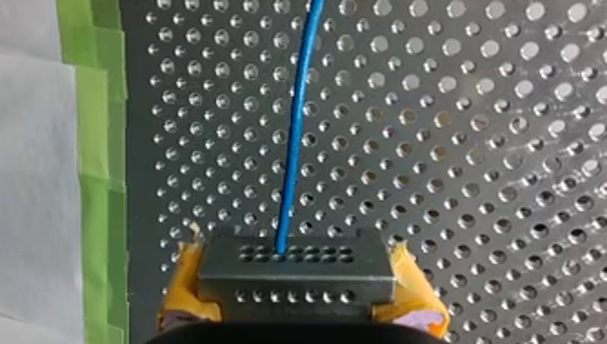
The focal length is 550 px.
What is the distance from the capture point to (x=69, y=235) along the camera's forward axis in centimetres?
43.6

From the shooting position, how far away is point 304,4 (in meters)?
0.326

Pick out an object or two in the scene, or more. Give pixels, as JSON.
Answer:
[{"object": "connector", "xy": [297, 268]}, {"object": "blue cable", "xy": [300, 108]}]

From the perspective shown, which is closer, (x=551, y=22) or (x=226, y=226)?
(x=551, y=22)

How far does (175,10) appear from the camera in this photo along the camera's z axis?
0.352 metres

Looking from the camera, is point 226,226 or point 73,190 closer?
point 226,226

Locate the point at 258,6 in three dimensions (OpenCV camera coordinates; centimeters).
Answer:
(-2.7, -10.0, 33.5)

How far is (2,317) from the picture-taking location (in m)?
0.498

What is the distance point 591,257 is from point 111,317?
1.158 feet

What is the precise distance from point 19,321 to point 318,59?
371mm

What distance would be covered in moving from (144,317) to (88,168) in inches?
4.98

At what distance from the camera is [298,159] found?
35.5cm

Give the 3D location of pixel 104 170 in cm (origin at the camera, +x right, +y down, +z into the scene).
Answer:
(-14.8, -0.1, 40.4)

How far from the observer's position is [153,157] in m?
0.388

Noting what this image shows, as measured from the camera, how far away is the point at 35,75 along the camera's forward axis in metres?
0.400

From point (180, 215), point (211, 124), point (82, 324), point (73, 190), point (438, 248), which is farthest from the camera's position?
point (82, 324)

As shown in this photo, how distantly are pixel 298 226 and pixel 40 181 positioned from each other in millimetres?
218

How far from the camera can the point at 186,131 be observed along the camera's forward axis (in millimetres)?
374
